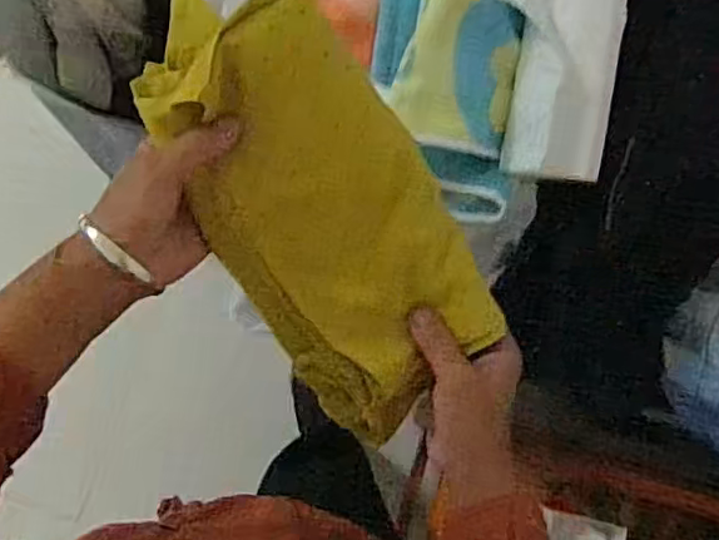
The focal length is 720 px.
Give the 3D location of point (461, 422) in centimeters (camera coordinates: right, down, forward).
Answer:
(6.4, 9.6, 45.4)

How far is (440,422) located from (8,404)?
0.251 m

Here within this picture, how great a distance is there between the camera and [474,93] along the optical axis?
57.9cm

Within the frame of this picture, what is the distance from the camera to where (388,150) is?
438 mm

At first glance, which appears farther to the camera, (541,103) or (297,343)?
(541,103)

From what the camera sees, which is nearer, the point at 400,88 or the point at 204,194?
the point at 204,194

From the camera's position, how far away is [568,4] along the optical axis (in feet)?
1.885

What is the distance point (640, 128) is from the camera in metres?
0.761

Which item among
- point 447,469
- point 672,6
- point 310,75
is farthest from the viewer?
point 672,6

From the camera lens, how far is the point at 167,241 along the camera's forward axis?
39.9cm

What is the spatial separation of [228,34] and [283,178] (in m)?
0.085

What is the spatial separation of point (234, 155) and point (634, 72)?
52.1 cm

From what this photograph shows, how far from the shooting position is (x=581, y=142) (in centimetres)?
57.8

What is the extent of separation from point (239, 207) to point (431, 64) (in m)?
0.231

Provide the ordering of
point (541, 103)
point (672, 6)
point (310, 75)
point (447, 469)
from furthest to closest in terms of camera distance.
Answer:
point (672, 6)
point (541, 103)
point (447, 469)
point (310, 75)

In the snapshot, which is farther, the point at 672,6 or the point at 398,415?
the point at 672,6

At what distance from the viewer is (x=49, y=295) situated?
381mm

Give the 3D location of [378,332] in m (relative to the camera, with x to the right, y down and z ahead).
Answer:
(0.012, 0.039, 0.452)

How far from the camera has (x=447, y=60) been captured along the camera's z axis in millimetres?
564

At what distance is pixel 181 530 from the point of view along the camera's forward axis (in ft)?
1.451

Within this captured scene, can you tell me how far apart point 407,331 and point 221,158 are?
0.517 ft

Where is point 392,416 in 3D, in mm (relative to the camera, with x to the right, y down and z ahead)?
(21, 94, 458)

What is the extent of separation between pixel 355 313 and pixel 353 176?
0.085m
